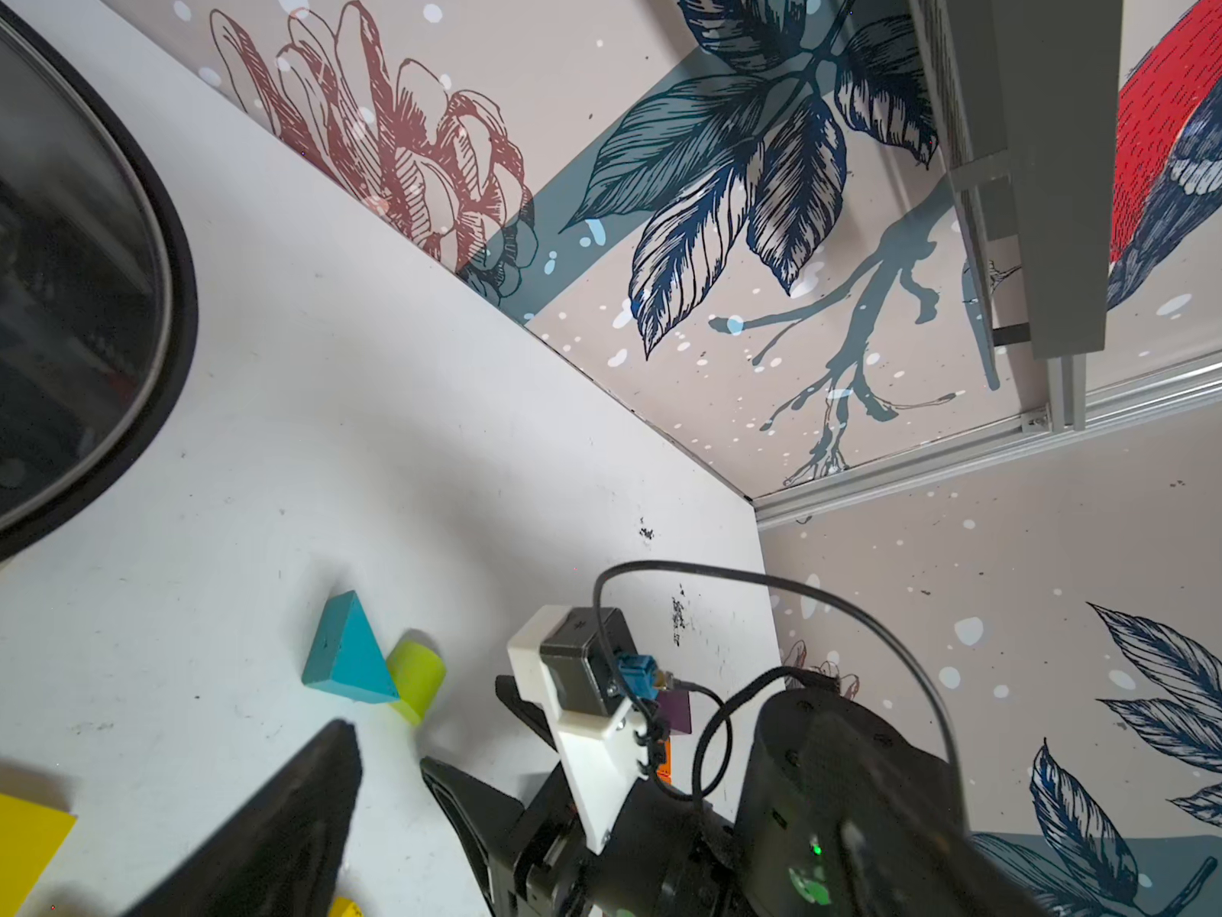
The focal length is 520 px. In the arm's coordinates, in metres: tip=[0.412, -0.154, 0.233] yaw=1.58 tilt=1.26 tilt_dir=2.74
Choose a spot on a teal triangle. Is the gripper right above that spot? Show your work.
Teal triangle: pixel (347, 670)
Where the gripper would land: (164, 785)
Error right in the picture ~ 0.048 m
Error up in the picture ~ 0.046 m
Picture right, in the arm's axes = (cos(yaw), sin(yaw)) = (cos(1.58), sin(1.58)) = (-0.009, 1.000)
Picture up, in the arm's axes = (-sin(yaw), cos(yaw)) = (-1.000, -0.009)
Move = error right * picture right + error up * picture up = 0.048 * (-0.009, 1.000) + 0.046 * (-1.000, -0.009) = (-0.046, 0.048) m
Goal = tip + move = (0.412, -0.154) + (-0.046, 0.048) = (0.366, -0.106) m
Distance to move = sqrt((-0.046)**2 + 0.048**2) = 0.066 m
Lined up (within 0.02 m)? 0.066 >= 0.02, so no
